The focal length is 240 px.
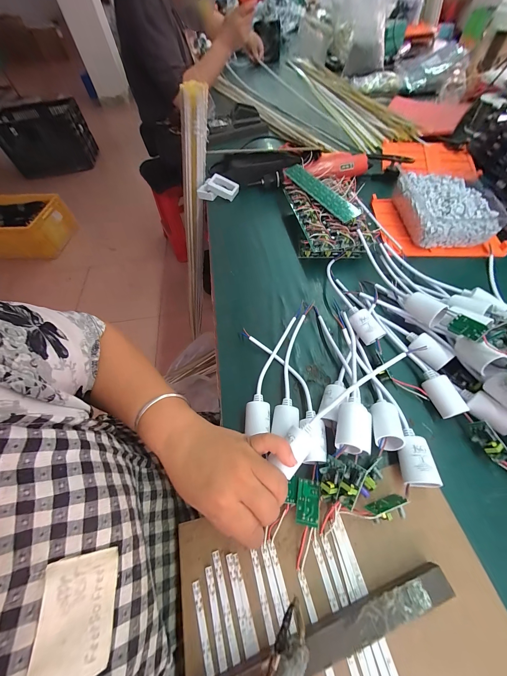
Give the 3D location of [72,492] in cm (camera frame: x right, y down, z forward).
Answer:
(-12.3, 10.5, 16.5)

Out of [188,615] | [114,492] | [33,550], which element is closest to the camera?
[33,550]

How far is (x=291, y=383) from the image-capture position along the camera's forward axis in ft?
1.044

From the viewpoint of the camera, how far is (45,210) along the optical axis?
1690 millimetres

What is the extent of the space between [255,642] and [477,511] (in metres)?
0.234

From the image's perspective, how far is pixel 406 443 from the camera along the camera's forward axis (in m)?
0.250

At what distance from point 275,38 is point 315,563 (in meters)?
1.748

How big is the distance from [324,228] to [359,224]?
5.8 centimetres

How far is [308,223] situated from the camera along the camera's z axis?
41.7cm

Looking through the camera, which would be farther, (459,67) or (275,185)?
(459,67)

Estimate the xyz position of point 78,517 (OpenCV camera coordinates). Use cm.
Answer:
(-11.9, 12.1, 16.5)

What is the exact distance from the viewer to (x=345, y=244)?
399mm

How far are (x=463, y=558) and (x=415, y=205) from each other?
471mm

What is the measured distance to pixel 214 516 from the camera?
0.199 metres

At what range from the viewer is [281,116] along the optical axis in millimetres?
767

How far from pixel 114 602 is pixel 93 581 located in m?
0.021

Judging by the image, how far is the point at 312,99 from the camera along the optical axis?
0.912m

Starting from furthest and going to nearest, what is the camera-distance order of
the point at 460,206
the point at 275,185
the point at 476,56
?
the point at 476,56, the point at 275,185, the point at 460,206

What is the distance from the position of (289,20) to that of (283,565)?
2.405 meters

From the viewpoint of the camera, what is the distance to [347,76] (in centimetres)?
83.9

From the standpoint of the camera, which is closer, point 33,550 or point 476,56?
point 33,550

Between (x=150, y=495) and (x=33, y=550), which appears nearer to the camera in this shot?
(x=33, y=550)

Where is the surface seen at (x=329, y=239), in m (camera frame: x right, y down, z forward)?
(0.122, -0.159, 0.394)
